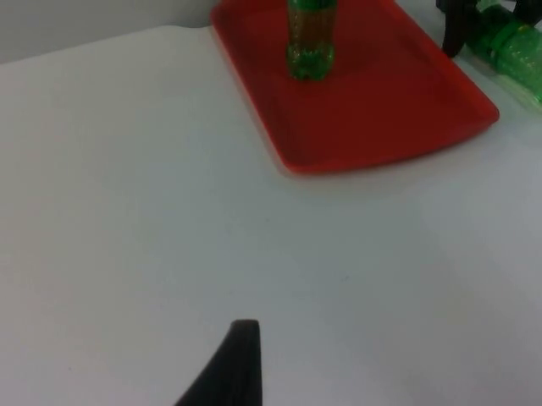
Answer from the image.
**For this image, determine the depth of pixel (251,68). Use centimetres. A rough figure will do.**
Seen from the camera, pixel (251,68) lies at a depth of 66 centimetres.

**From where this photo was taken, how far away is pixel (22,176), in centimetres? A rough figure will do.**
In this image, the depth of pixel (22,176) is roughly 54 centimetres.

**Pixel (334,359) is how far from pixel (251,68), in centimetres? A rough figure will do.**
distance from pixel (251,68) to pixel (334,359) is roughly 39 centimetres

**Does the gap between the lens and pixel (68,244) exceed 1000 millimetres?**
No.

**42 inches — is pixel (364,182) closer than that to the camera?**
Yes.

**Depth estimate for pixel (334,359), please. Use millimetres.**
The z-distance from the camera to pixel (334,359) is 413 millimetres.

